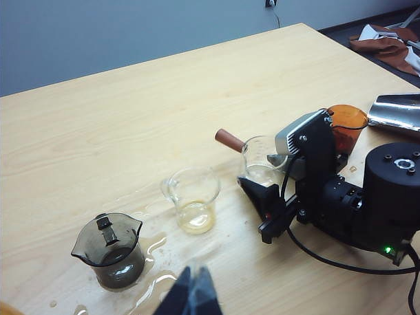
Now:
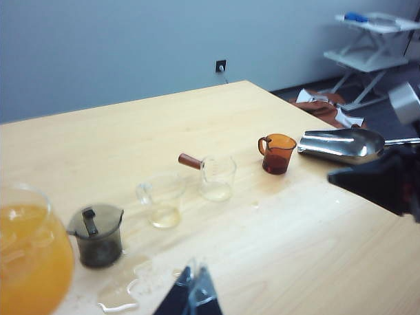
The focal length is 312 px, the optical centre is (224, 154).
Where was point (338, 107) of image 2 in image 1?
[409, 45]
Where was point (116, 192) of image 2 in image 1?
[141, 182]
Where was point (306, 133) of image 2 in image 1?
[378, 98]
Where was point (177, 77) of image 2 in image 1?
[222, 16]
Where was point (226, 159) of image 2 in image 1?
[274, 135]
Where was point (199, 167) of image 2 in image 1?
[240, 150]
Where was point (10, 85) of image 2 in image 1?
[50, 34]
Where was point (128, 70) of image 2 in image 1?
[168, 11]
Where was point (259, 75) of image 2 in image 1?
[315, 9]
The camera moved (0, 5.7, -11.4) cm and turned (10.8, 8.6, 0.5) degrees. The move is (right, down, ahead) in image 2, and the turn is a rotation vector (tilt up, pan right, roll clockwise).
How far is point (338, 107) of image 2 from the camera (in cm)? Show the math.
In image 1: (409, 45)
Lens distortion: small
Without the rotation = (409, 45) rotated by (-10.8, -8.6, -0.5) degrees = (343, 112)
Parallax in x = 343 - 338 = 5 px, too small to triangulate
Estimated depth ≈ 254.8 cm
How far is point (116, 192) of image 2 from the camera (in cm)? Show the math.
In image 1: (141, 182)
Lens distortion: small
Without the rotation = (141, 182) rotated by (-10.8, -8.6, -0.5) degrees = (85, 247)
Parallax in y = 247 - 192 = 55 px
Pixels from centre = 247 - 154 = 93 px
Depth = (focal length × move down - pixels from centre × move ahead) / parallax = (312 × 5.7 - 93 × (-11.4)) / 55 = (1778.4 - (-1060.2)) / 55 = 2838.6 / 55 = 51.6 cm
